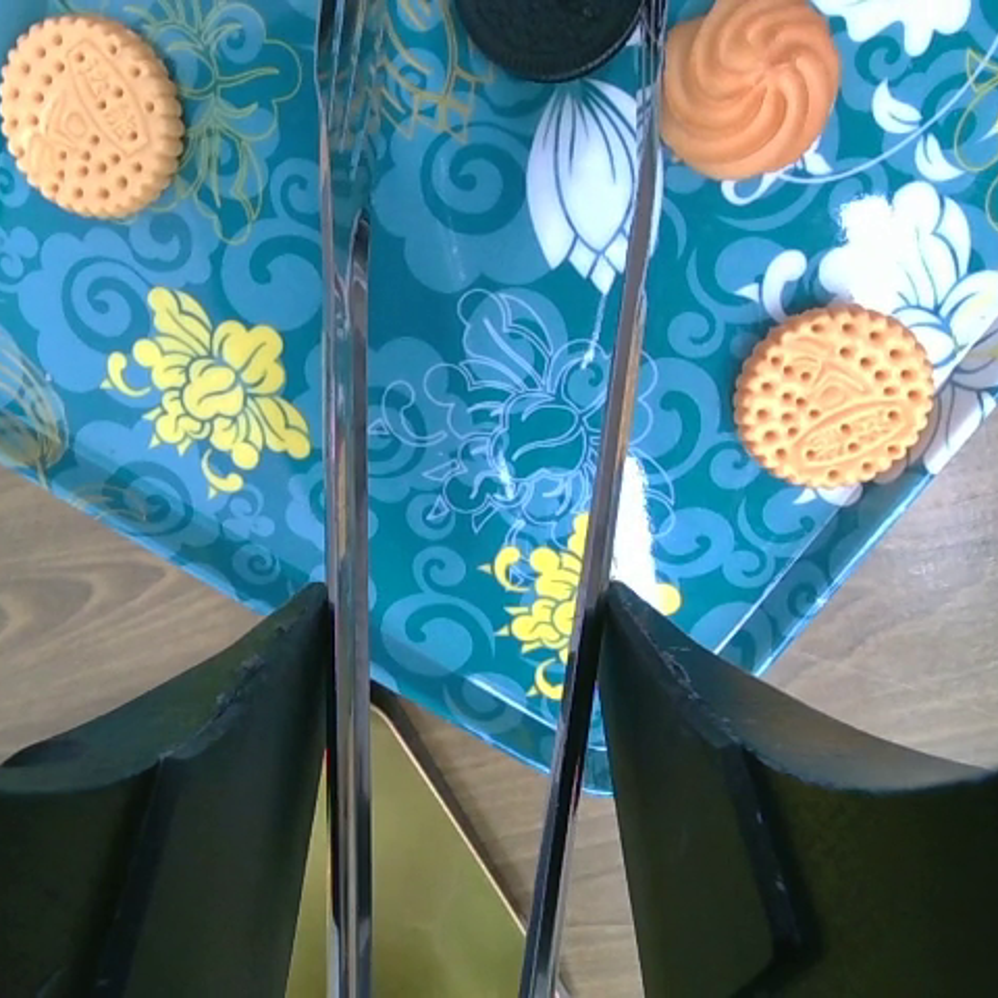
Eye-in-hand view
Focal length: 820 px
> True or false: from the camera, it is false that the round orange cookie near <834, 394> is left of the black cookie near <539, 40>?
true
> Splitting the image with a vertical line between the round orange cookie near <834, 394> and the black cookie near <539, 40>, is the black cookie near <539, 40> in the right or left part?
left
